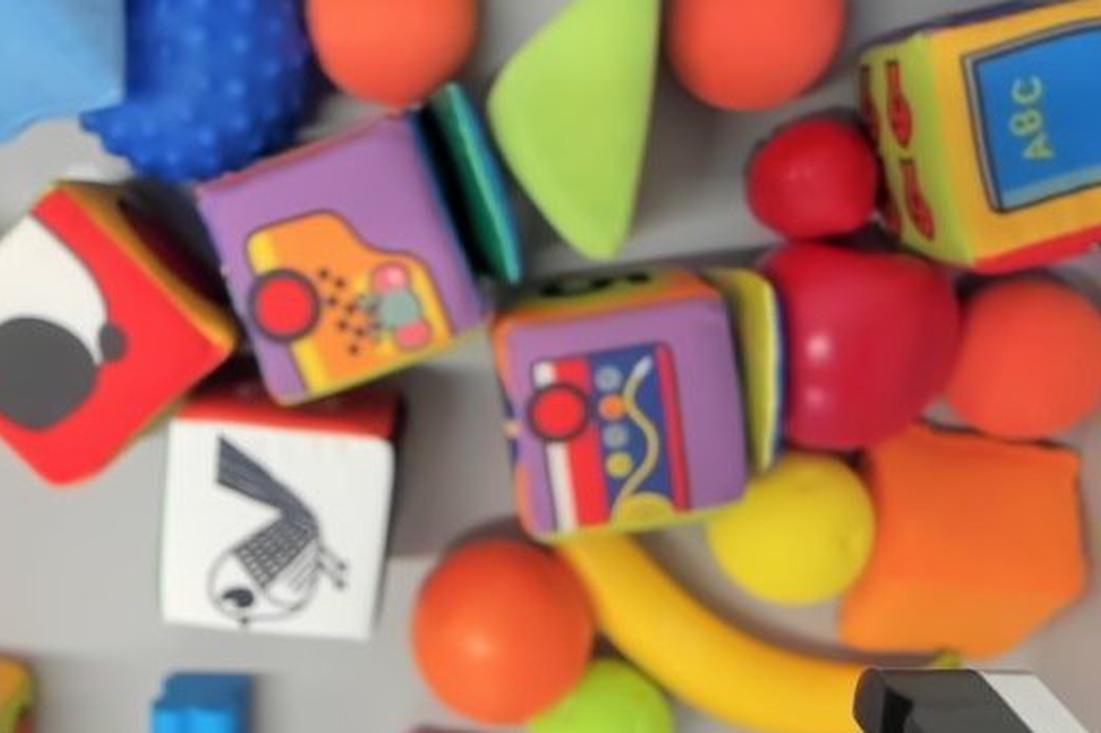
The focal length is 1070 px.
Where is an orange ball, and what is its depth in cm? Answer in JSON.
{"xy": [500, 632], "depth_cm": 40.6}
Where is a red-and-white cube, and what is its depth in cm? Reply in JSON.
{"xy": [66, 328], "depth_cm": 36.1}
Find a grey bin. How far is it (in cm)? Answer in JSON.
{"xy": [64, 574], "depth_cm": 47.1}
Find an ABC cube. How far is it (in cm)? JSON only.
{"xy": [997, 130], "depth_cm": 35.6}
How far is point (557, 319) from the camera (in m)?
0.366
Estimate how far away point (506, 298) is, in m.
0.433
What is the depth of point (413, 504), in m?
0.461
